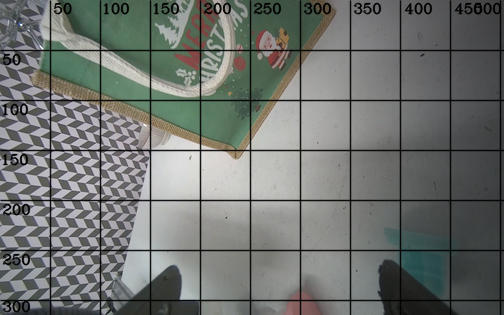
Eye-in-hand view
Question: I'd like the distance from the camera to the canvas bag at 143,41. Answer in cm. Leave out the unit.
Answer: 20.4

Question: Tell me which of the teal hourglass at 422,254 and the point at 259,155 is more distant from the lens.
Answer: point at 259,155

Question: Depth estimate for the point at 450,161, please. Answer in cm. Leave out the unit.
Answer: 14.8

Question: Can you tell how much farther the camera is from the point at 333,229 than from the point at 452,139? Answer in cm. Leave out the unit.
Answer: 4.6

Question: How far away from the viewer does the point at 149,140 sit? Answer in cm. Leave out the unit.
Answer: 57.8

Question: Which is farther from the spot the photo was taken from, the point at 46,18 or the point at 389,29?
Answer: point at 389,29

